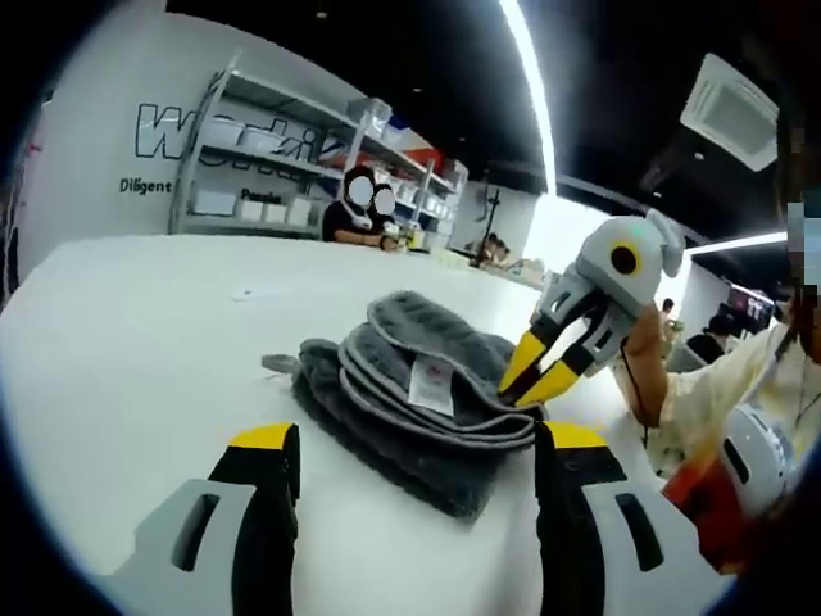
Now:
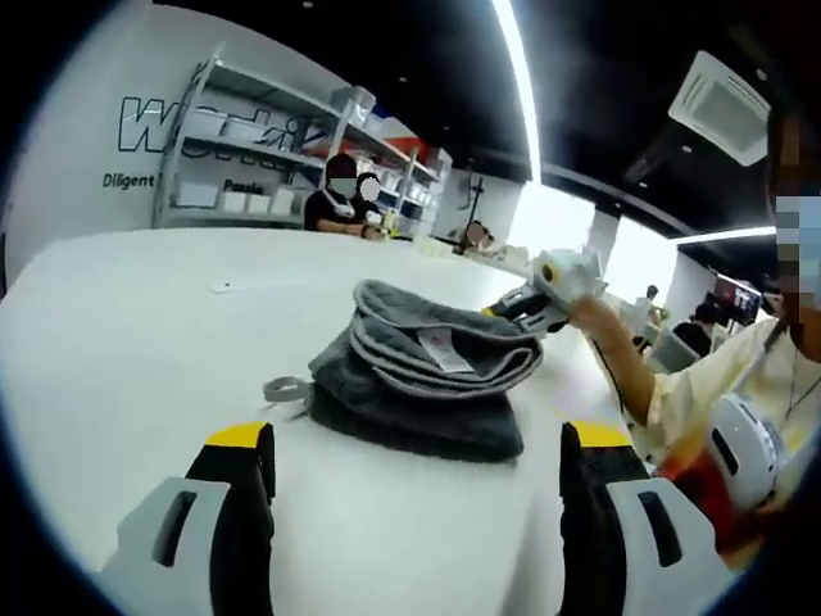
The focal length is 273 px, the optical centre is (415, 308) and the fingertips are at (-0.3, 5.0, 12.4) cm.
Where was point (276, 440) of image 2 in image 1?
[301, 442]
